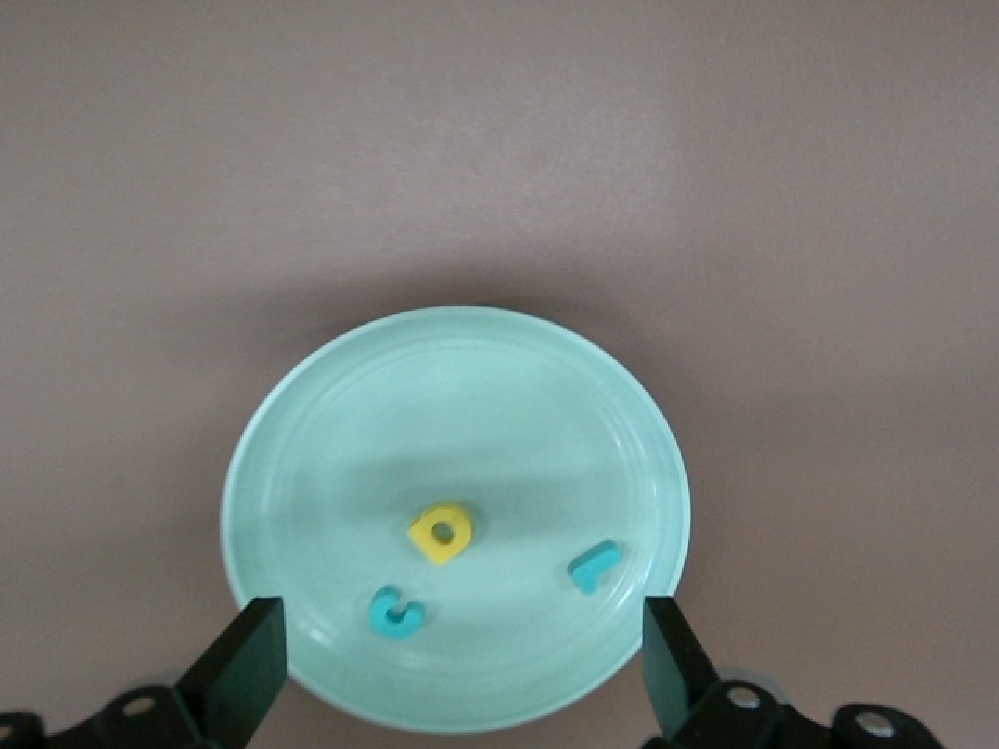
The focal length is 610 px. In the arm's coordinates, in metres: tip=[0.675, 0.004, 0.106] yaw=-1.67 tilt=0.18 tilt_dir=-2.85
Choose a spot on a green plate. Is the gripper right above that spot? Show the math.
Green plate: pixel (494, 412)
Spot straight below the gripper: (463, 458)
Gap right in the image ≈ 0.014 m
Gap up in the image ≈ 0.020 m
Image right, in the arm's axes = (cos(yaw), sin(yaw)) = (cos(-1.67), sin(-1.67)) = (-0.099, -0.995)
Image up, in the arm's axes = (-sin(yaw), cos(yaw)) = (0.995, -0.099)
Move = gap right × image right + gap up × image up = 0.014 × (-0.099, -0.995) + 0.020 × (0.995, -0.099) = (0.019, -0.016) m
New position = tip + move = (0.675, 0.004) + (0.019, -0.016) = (0.694, -0.012) m
Length of the move = √(0.019² + (-0.016)²) = 0.025 m
Lined up (within 0.02 m)? 0.025 ≥ 0.02, so no
